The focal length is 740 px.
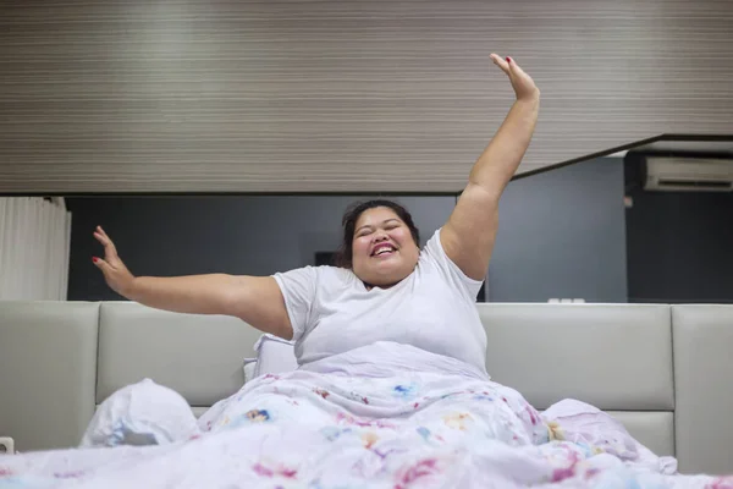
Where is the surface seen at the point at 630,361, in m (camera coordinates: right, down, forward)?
(0.85, 0.38, 2.38)

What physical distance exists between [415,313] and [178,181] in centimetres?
124

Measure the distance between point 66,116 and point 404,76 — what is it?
122 cm

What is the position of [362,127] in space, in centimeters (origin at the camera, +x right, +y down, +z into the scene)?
(-2, -41, 263)

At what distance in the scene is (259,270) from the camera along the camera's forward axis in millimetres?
2564

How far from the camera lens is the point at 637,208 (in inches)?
105

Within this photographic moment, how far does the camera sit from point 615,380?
93.4 inches

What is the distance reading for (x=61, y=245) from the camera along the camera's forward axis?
2586 millimetres

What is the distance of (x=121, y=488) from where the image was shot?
882 millimetres

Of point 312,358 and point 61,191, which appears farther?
point 61,191

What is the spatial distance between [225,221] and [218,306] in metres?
0.82

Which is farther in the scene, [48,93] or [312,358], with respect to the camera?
[48,93]

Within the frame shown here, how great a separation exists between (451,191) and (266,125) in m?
0.70

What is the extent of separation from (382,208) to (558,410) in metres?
0.75

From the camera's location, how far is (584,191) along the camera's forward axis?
2613 mm

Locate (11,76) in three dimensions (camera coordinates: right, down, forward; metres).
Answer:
(-1.29, -0.61, 2.69)

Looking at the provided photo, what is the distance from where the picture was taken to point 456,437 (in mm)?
1180

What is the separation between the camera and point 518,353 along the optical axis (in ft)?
7.91

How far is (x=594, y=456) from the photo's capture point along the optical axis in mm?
1161

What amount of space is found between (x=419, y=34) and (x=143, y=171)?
1.10 metres
